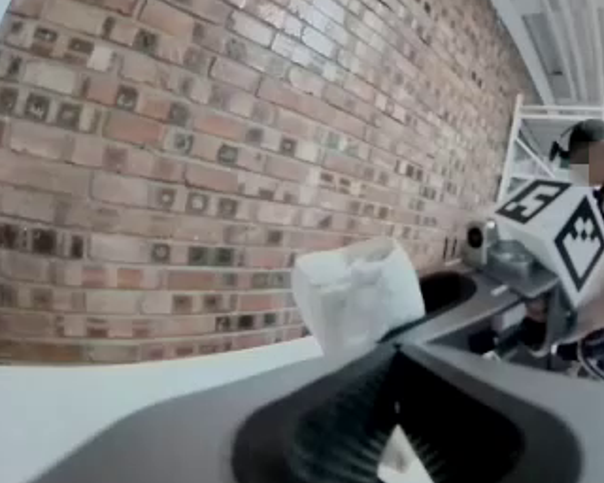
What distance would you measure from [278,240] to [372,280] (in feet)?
2.216

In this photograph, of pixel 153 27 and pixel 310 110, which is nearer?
pixel 153 27

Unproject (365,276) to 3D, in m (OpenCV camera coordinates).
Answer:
(0.033, 0.019, 0.148)

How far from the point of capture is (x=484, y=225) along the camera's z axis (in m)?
0.191

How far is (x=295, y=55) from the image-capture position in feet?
2.257

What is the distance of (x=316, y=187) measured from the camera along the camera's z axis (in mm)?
839

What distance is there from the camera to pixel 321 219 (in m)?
0.880

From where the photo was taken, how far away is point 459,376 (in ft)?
0.246

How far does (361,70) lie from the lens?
2.640ft

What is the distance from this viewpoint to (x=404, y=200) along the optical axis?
3.519 ft

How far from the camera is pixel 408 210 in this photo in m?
1.098

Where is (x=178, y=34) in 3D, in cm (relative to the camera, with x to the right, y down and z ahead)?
(-30.0, -44.0, 53.9)

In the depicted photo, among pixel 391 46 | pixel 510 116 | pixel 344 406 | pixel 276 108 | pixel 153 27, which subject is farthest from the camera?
pixel 510 116

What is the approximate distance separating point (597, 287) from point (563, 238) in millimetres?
111

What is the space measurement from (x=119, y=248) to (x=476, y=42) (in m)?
1.733

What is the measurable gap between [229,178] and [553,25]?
2524 mm

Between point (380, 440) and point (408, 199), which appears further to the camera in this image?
point (408, 199)

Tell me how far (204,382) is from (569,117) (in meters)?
2.062

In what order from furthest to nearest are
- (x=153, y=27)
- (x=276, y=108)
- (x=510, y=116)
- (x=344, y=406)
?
(x=510, y=116) > (x=276, y=108) > (x=153, y=27) > (x=344, y=406)

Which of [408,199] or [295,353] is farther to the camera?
[408,199]

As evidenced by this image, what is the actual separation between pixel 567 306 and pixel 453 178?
1276mm

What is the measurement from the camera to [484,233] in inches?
7.41

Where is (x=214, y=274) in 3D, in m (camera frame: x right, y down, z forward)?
(-0.223, 0.085, 0.740)
